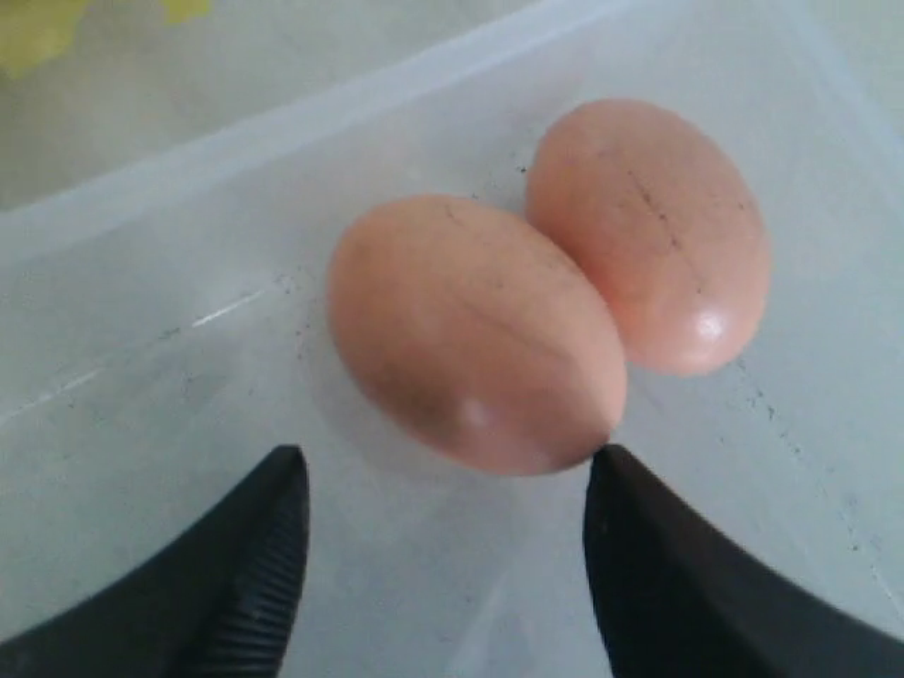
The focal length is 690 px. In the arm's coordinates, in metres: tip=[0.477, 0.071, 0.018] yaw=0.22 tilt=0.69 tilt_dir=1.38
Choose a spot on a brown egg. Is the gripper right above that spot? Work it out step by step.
Brown egg: pixel (469, 328)
Spot straight below the gripper: (408, 494)
Gap right in the picture ≈ -0.003 m
Gap up in the picture ≈ 0.025 m
Picture right, in the arm's axes = (cos(yaw), sin(yaw)) = (cos(0.22), sin(0.22)) = (0.976, 0.218)
Picture up, in the arm's axes = (-sin(yaw), cos(yaw)) = (-0.218, 0.976)
Move = gap right · picture right + gap up · picture up = -0.003 · (0.976, 0.218) + 0.025 · (-0.218, 0.976) = (-0.008, 0.024) m
Target = tip + move = (0.477, 0.071) + (-0.008, 0.024) = (0.469, 0.095) m
Distance to move = √((-0.008)² + 0.024²) = 0.025 m
Lined up (within 0.02 m)? 0.025 ≥ 0.02, so no
